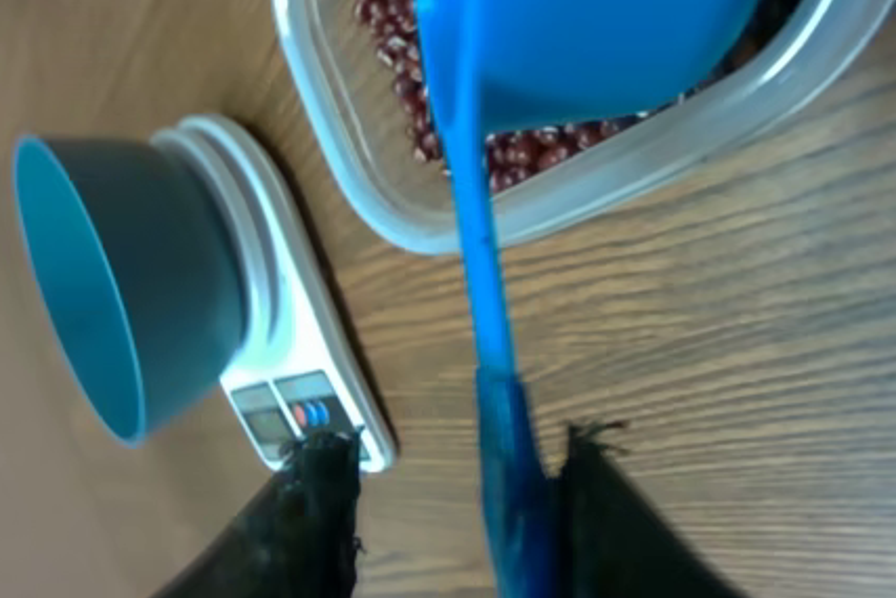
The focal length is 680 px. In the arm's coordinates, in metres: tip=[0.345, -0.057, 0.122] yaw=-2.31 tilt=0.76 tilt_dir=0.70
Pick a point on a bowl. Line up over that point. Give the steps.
Bowl: pixel (395, 189)
Going straight down, the gripper lands at: (800, 230)
Error right in the picture ≈ -0.094 m
Error up in the picture ≈ 0.006 m
Picture right, in the arm's axes = (cos(yaw), sin(yaw)) = (cos(-2.31), sin(-2.31)) = (-0.674, -0.739)
Picture up, in the arm's axes = (-sin(yaw), cos(yaw)) = (0.739, -0.674)
Move = error right · picture right + error up · picture up = -0.094 · (-0.674, -0.739) + 0.006 · (0.739, -0.674) = (0.068, 0.065) m
Goal = tip + move = (0.345, -0.057) + (0.068, 0.065) = (0.413, 0.008) m
Length of the move = √(0.068² + 0.065²) = 0.094 m
Lined up already (within 0.02 m)? 0.094 ≥ 0.02, so no
